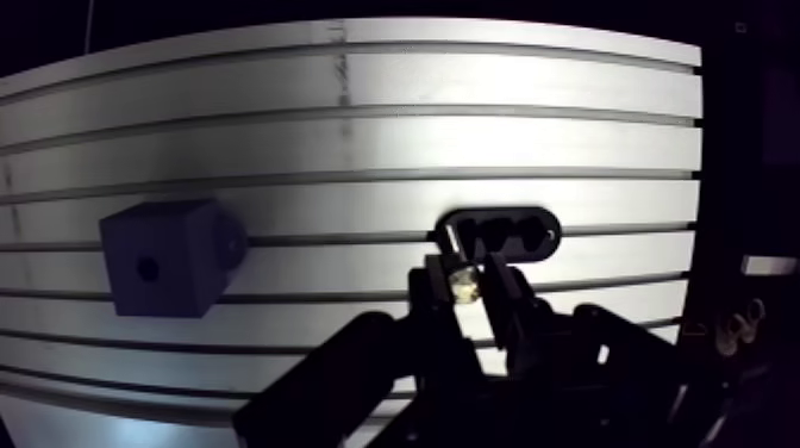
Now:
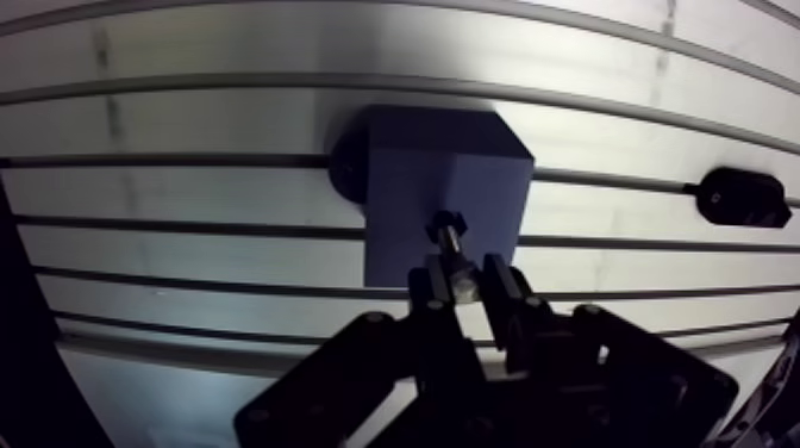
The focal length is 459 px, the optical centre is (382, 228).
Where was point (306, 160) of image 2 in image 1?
hidden
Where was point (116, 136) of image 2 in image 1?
[17, 231]
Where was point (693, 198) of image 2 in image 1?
[434, 244]
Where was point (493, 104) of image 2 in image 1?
[215, 192]
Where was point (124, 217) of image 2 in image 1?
[26, 288]
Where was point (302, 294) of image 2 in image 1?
[132, 348]
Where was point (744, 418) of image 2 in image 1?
out of view
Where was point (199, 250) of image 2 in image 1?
[68, 313]
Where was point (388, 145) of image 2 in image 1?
[111, 219]
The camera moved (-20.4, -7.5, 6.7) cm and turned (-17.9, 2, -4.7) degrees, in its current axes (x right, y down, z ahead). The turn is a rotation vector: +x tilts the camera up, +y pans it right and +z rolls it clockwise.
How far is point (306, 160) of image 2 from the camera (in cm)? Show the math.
In image 1: hidden, so can't triangulate
Estimated depth: about 27.5 cm
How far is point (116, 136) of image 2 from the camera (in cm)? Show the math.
In image 1: (17, 231)
Lens distortion: too large to triangulate
Estimated depth: about 25.3 cm
